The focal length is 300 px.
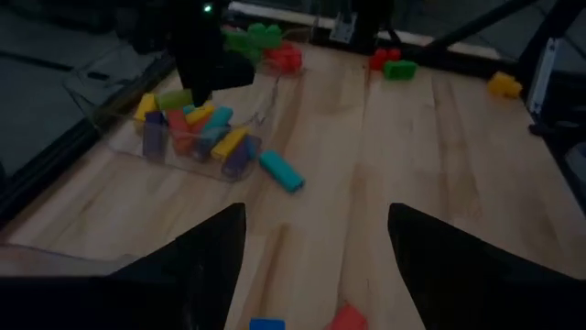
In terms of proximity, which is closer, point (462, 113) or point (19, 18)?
point (462, 113)

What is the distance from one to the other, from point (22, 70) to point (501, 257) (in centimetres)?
283.2

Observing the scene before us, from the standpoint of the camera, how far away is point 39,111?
5.752 feet

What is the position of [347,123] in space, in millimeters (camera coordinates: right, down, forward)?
(93, -79, 526)

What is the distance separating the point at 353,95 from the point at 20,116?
2.05m

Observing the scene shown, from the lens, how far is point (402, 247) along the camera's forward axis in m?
0.10

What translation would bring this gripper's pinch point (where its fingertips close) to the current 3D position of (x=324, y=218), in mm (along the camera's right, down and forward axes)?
(28, 47, 276)

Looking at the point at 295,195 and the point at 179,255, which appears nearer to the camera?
the point at 179,255

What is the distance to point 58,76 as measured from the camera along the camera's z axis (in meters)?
2.01

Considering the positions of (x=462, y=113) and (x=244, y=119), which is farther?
(x=462, y=113)

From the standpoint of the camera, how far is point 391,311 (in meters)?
0.31

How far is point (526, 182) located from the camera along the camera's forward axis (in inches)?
18.19

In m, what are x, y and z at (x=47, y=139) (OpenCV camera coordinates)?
(-1.350, -0.152, 1.597)

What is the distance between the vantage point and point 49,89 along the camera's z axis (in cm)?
190.6

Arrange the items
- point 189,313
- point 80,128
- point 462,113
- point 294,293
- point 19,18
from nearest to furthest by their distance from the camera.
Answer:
point 189,313 → point 294,293 → point 80,128 → point 462,113 → point 19,18

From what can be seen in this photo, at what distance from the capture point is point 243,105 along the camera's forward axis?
0.54 m

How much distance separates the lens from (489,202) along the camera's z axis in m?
0.43

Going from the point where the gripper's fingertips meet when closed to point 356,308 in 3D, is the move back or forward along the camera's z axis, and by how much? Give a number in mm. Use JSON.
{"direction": "forward", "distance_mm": 203}

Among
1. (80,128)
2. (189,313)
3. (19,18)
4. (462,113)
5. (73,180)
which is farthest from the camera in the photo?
(19,18)

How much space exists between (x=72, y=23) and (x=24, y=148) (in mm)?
1553

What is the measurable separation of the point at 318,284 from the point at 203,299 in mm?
280

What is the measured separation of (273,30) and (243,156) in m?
0.32

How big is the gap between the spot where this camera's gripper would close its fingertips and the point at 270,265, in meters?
0.25

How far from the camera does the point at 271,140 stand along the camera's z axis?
47.9cm

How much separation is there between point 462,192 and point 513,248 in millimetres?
95

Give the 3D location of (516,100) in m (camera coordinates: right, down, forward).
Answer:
(0.478, -0.145, 0.632)

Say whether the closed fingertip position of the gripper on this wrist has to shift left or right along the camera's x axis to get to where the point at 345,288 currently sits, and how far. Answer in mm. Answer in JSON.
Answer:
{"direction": "right", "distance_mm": 46}
